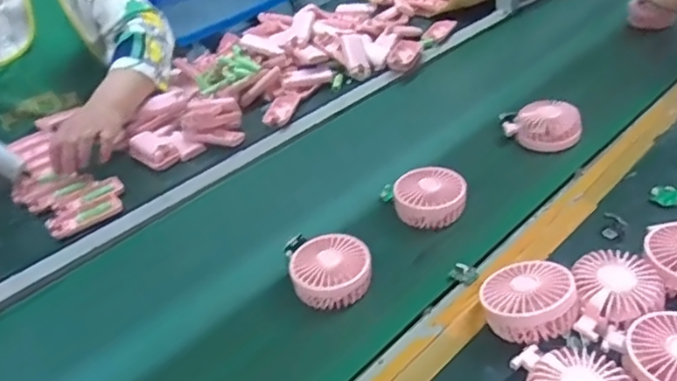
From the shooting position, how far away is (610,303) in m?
0.556

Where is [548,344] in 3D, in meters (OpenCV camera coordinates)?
(0.194, 0.143, 0.546)

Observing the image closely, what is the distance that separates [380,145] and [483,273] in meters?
1.011

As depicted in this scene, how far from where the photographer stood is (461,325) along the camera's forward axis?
0.594m

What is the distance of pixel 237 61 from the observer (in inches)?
42.75

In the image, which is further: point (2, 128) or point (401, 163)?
point (401, 163)

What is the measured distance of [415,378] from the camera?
553mm

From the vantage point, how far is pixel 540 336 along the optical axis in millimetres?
549

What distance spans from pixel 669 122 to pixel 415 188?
0.398m

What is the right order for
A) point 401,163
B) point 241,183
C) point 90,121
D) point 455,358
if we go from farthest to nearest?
point 401,163 > point 241,183 > point 90,121 > point 455,358

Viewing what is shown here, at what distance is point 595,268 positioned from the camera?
579 millimetres

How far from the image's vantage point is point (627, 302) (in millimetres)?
551

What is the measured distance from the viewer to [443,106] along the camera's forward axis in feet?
5.411

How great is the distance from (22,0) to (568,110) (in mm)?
949

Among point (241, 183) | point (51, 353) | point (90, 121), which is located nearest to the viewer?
point (51, 353)

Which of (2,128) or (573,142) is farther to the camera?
(2,128)

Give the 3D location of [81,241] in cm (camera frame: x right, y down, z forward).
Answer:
(-35.1, 7.0, 81.0)

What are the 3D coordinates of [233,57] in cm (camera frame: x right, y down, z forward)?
(-19.3, -24.7, 109.4)

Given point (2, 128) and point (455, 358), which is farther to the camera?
point (2, 128)

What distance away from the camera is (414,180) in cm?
76.3

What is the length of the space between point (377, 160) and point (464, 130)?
0.260m

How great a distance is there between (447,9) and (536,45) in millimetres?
388

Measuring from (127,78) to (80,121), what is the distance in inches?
5.05
